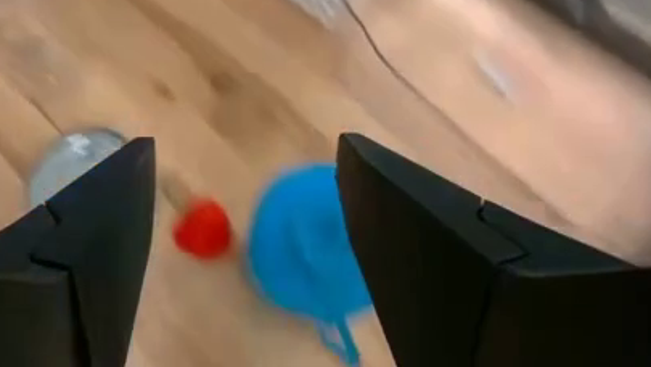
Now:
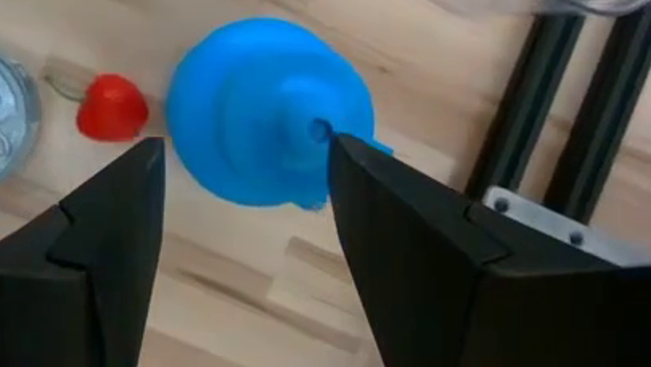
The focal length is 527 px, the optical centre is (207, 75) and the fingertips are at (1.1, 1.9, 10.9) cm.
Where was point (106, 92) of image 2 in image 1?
[202, 213]
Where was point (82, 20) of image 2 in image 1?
[205, 155]
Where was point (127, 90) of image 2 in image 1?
[219, 219]
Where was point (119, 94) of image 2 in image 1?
[211, 218]
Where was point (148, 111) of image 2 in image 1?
[229, 244]
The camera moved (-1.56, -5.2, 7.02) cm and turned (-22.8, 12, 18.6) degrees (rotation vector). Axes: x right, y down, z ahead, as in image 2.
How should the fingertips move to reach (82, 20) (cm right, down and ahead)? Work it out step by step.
Same point in image 1: (205, 155)
Lens distortion: small
Without the rotation = (205, 155) rotated by (22.8, -12, -18.6) degrees = (84, -40)
Parallax in y = -40 - 20 = -60 px
Pixels from centre = -40 - 75 = -115 px
Depth = (focal length * move down - pixels from centre * move ahead) / parallax = (527 * (-5.2) - (-115) * 7.02) / (-60) = (-2740.4 - (-807.3)) / (-60) = -1933.1 / (-60) = 32.2 cm
Right of the camera = (x - centre x) * depth / focal length = (82 - 207) * 32.2 / 527 = -7.6 cm
Down from the camera = (y - centre y) * depth / focal length = (20 - 75) * 32.2 / 527 = -3.4 cm
From the fingertips = (right, down, depth) - fingertips = (-7.6, -3.4, 32.2) - (1.1, 1.9, 10.9) = (-8.7, -5.3, 21.3) cm
Between the fingers? no
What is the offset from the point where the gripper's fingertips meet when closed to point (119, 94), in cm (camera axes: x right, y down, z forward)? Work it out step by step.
Same point in image 1: (211, 218)
Lens distortion: small
Without the rotation = (211, 218) rotated by (22.8, -12, -18.6) degrees = (112, 17)
Parallax in y = 17 - 94 = -77 px
Pixels from centre = 17 - 75 = -58 px
Depth = (focal length * move down - pixels from centre * move ahead) / parallax = (527 * (-5.2) - (-58) * 7.02) / (-77) = (-2740.4 - (-407.16)) / (-77) = -2333.24 / (-77) = 30.3 cm
Right of the camera = (x - centre x) * depth / focal length = (119 - 207) * 30.3 / 527 = -5.1 cm
Down from the camera = (y - centre y) * depth / focal length = (94 - 75) * 30.3 / 527 = 1.1 cm
From the fingertips = (right, down, depth) - fingertips = (-5.1, 1.1, 30.3) - (1.1, 1.9, 10.9) = (-6.2, -0.8, 19.4) cm
Between the fingers? no
